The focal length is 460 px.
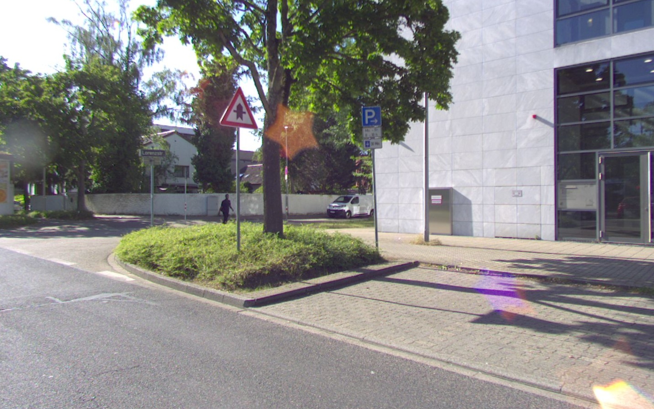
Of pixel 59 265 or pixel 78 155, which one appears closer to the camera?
pixel 59 265

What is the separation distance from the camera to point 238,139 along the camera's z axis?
36073mm

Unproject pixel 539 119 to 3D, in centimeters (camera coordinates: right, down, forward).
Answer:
(672, -262, 1416)

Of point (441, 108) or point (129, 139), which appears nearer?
point (441, 108)

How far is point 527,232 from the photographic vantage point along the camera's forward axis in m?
14.5

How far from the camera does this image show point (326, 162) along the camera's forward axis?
42155 mm

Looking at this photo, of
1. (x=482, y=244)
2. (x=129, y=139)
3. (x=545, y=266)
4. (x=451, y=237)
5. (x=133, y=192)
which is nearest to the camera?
(x=545, y=266)

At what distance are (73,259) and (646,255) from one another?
13504mm

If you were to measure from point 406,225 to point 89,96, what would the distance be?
65.5 feet

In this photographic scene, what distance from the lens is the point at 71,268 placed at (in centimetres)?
984

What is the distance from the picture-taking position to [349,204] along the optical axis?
36764 mm

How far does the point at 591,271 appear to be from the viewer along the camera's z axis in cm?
810

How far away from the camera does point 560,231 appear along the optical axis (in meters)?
14.0

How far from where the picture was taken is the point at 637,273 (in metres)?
7.97

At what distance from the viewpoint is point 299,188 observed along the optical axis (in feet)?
145

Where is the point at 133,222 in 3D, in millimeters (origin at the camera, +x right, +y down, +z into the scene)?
(-11743, 1065, 27963)

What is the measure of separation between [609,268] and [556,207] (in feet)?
18.6

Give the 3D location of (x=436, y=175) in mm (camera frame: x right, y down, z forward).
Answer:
(4026, -1046, 16651)

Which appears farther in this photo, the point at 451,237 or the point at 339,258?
the point at 451,237

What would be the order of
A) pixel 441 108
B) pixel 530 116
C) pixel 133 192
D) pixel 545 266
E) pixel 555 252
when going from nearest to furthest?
pixel 545 266
pixel 441 108
pixel 555 252
pixel 530 116
pixel 133 192

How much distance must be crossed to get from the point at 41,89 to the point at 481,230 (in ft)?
79.5

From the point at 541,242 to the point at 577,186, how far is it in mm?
1944

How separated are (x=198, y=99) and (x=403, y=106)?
85.8 ft
